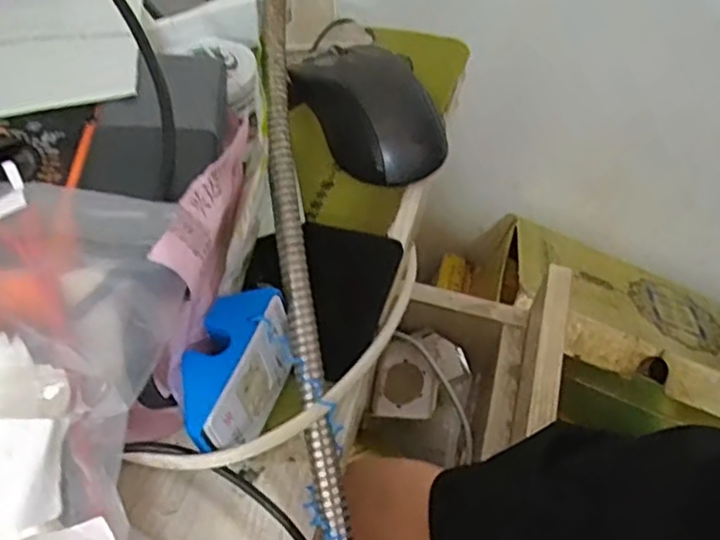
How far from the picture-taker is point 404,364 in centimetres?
49.2

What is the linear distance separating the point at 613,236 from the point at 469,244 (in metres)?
0.17

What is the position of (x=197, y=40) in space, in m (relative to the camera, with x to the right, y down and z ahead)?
(-0.095, -0.134, 0.396)

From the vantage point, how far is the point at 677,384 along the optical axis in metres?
0.63

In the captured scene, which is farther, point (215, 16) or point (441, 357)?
point (441, 357)

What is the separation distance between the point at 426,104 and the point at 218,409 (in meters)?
0.21

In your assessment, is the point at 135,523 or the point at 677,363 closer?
the point at 135,523

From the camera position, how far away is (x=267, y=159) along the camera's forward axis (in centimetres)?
27.5

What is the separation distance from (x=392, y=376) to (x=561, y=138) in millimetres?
333

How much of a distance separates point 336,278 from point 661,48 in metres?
0.41

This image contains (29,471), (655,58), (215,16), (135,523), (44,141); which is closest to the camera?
(29,471)

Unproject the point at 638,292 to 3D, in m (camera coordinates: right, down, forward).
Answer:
(0.288, 0.023, 0.698)

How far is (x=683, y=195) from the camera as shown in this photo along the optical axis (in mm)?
665

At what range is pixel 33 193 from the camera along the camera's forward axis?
0.25 metres

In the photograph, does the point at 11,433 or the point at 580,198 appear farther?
the point at 580,198

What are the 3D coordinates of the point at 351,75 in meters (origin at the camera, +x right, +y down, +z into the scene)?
(-0.005, -0.104, 0.360)

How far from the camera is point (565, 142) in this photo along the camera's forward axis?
68.0 cm

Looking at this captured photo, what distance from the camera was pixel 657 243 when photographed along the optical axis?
28.46 inches

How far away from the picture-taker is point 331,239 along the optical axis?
319 millimetres

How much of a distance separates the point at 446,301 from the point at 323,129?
17.3 centimetres

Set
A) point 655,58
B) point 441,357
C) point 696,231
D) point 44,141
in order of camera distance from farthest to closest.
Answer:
point 696,231 > point 655,58 > point 441,357 > point 44,141

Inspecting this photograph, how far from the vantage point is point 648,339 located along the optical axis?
63.2 cm

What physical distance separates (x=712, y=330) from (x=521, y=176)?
0.25m
